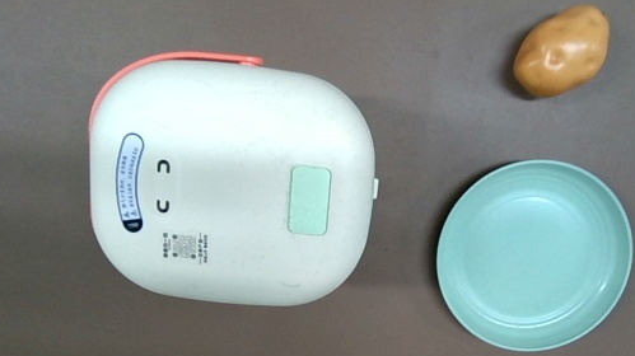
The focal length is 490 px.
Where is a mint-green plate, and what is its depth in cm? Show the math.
Location: (536, 253)
Opposite edges: (437, 256), (633, 256)
Apparent size = 633 - 437 = 196 px
True size ~ 19.8 cm
Distance = focal length * true size / apparent size = 490 * 19.8 / 196 = 49.5 cm
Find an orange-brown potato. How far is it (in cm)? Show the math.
Location: (561, 51)
Opposite edges: (513, 77), (610, 28)
Apparent size = sqrt((610 - 513)**2 + (77 - 28)**2) = 109 px
True size ~ 9.1 cm
Distance = focal length * true size / apparent size = 490 * 9.1 / 109 = 40.9 cm
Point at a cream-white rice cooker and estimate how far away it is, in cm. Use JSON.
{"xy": [230, 186], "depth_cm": 31.3}
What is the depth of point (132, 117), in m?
0.305
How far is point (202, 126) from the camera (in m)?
0.306
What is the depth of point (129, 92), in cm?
30.7
